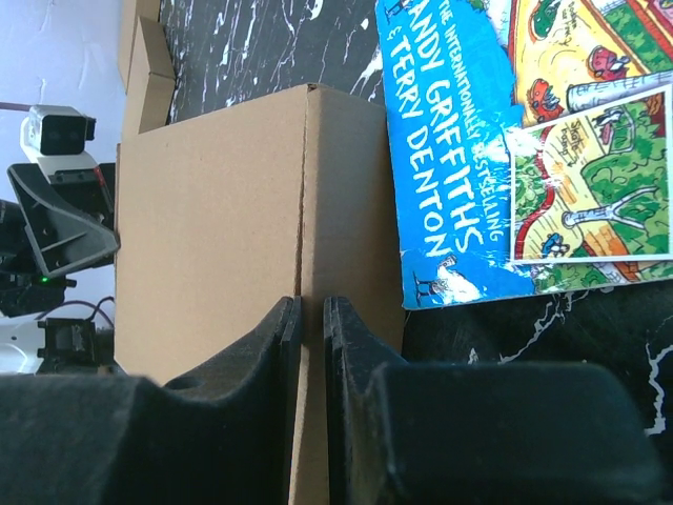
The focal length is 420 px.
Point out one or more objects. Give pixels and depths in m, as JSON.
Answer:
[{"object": "box", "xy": [352, 200], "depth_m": 0.154}]

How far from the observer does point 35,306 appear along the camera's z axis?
474 mm

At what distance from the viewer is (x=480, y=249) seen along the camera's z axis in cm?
12.6

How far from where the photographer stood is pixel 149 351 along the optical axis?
28.2cm

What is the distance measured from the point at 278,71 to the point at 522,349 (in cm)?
24.5

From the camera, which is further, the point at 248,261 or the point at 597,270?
the point at 248,261

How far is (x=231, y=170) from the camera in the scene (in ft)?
0.619

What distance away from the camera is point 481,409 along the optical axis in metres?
0.035

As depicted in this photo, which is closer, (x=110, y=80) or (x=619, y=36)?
(x=619, y=36)

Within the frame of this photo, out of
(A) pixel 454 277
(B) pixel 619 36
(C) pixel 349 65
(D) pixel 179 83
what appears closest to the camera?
(B) pixel 619 36

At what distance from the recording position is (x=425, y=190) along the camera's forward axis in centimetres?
14.5

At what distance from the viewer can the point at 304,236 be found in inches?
5.79

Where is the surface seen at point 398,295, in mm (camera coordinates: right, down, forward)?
(26, 16, 175)

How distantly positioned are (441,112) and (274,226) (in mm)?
73

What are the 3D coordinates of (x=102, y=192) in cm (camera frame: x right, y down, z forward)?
(-23.7, -6.5, 41.5)

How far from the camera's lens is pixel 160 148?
0.267 meters

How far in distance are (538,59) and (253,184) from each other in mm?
111
